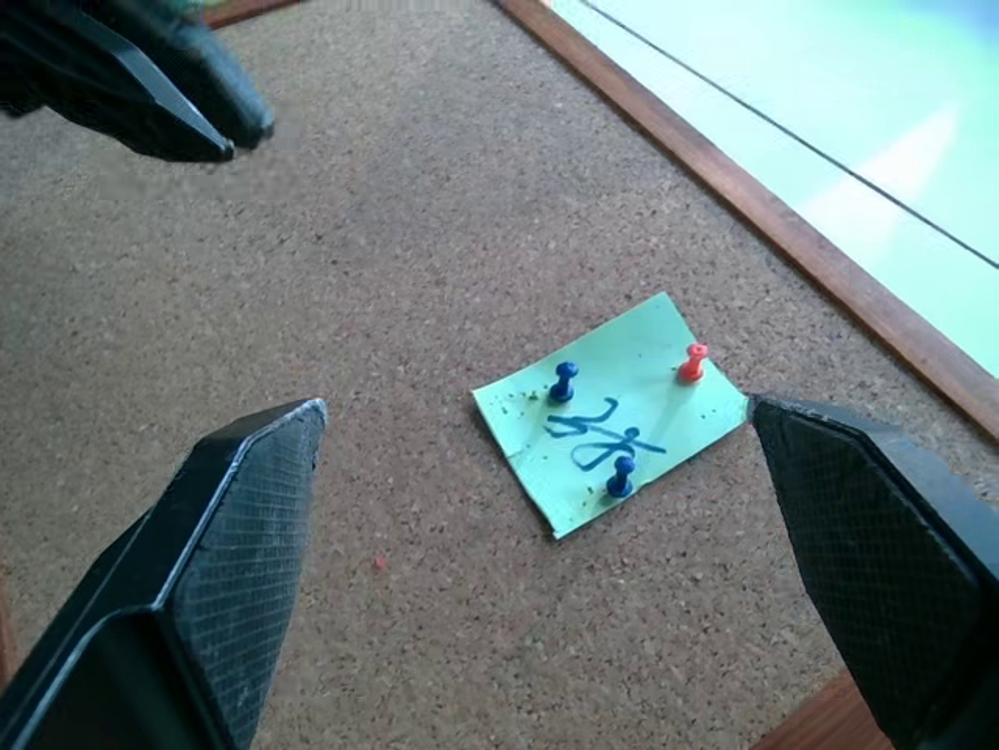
(1) Verify: width of the green note > 0.03 m? Yes or no?
Solution: Yes.
(2) What depth does the camera see the green note at in metres? Number only.
Solution: 0.192
